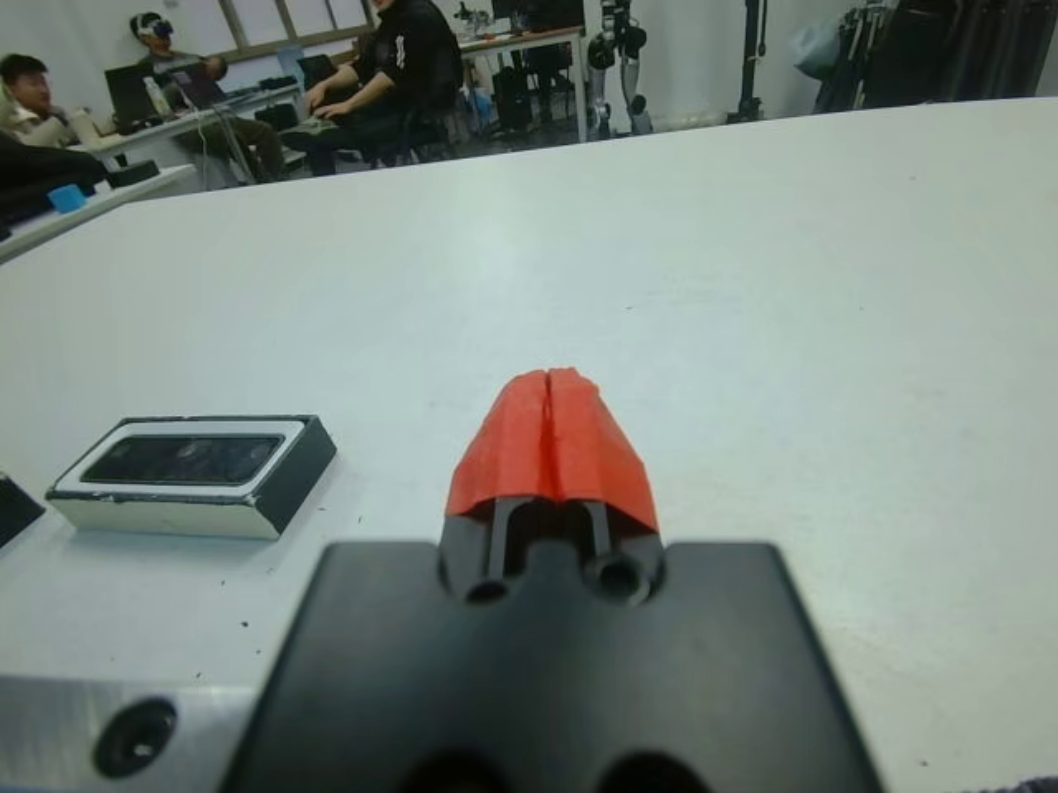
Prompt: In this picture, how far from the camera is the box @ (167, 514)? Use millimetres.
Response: Approximately 184 mm.

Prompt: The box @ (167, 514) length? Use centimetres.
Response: I'd put the box @ (167, 514) at 10.8 cm.

